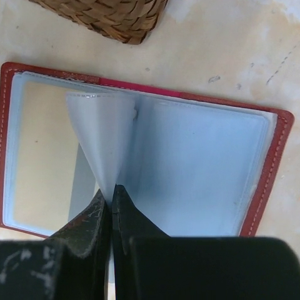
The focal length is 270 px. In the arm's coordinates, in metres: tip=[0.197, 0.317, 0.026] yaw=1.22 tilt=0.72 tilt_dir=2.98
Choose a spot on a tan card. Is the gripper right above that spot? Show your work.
Tan card: at (42, 169)
Going straight down, the gripper lands at: (117, 183)
Gap right in the picture ≈ -0.046 m
Gap up in the picture ≈ 0.007 m
Picture right, in the arm's axes = (cos(yaw), sin(yaw)) = (cos(1.22), sin(1.22)) = (0.344, 0.939)
Picture up, in the arm's axes = (-sin(yaw), cos(yaw)) = (-0.939, 0.344)
Move = gap right × picture right + gap up × picture up = -0.046 × (0.344, 0.939) + 0.007 × (-0.939, 0.344) = (-0.022, -0.041) m
Target = tip + move = (0.197, 0.317) + (-0.022, -0.041) = (0.175, 0.276) m
Distance to move = √((-0.022)² + (-0.041)²) = 0.047 m
Lined up (within 0.02 m)? 0.047 ≥ 0.02, so no
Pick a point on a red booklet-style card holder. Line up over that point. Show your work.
Red booklet-style card holder: at (193, 169)
Going straight down, the gripper lands at: (117, 183)
Gap right in the picture ≈ 0.043 m
Gap up in the picture ≈ 0.011 m
Picture right, in the arm's axes = (cos(yaw), sin(yaw)) = (cos(1.22), sin(1.22)) = (0.344, 0.939)
Picture up, in the arm's axes = (-sin(yaw), cos(yaw)) = (-0.939, 0.344)
Move = gap right × picture right + gap up × picture up = 0.043 × (0.344, 0.939) + 0.011 × (-0.939, 0.344) = (0.004, 0.044) m
Target = tip + move = (0.197, 0.317) + (0.004, 0.044) = (0.201, 0.361) m
Distance to move = √(0.004² + 0.044²) = 0.044 m
Lined up already (within 0.02 m)? 0.044 ≥ 0.02, so no
